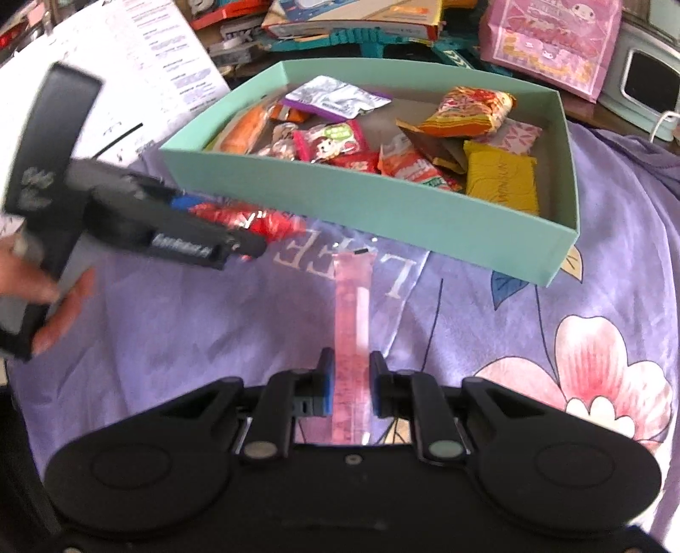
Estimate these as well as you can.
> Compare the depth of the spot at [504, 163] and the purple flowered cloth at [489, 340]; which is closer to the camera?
purple flowered cloth at [489, 340]
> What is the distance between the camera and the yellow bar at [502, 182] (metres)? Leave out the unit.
0.223
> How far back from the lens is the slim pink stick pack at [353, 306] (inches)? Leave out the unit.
6.2
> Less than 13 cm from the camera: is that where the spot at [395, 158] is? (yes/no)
no
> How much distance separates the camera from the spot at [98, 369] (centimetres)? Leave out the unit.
19.7
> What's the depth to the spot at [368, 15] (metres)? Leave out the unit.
0.369
